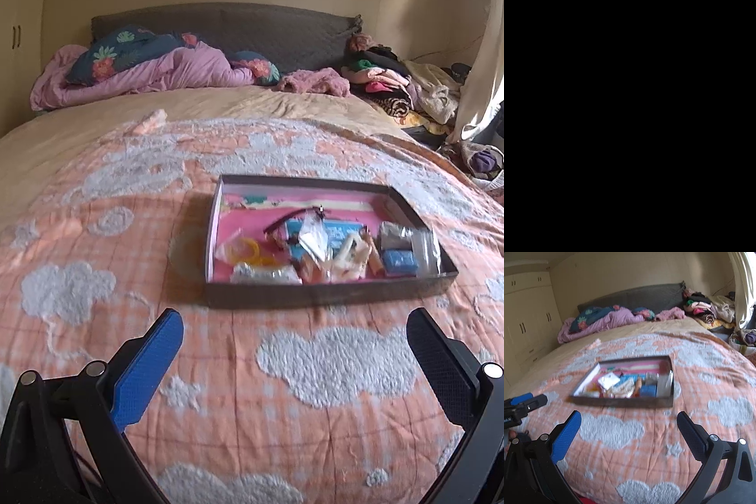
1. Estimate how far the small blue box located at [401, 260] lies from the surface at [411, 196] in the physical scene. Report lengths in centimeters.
approx. 25.4 centimeters
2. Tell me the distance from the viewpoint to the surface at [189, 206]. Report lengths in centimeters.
approx. 40.6 centimeters
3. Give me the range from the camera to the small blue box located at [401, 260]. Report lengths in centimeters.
approx. 30.6 centimeters
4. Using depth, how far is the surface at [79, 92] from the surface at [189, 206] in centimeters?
approx. 132.7 centimeters
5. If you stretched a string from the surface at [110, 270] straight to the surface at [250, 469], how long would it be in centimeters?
approx. 25.8 centimeters
